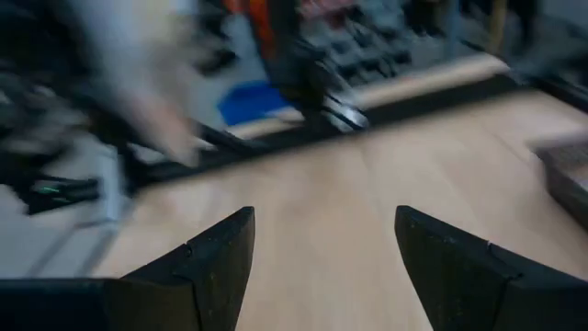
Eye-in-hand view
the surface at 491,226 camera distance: 30.5cm
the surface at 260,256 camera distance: 36.3cm
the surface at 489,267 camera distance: 6.2cm
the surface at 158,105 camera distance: 20.0cm
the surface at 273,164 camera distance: 52.6cm
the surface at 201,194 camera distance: 51.3cm
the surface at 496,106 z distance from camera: 47.0cm
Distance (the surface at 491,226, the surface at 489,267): 29.5cm
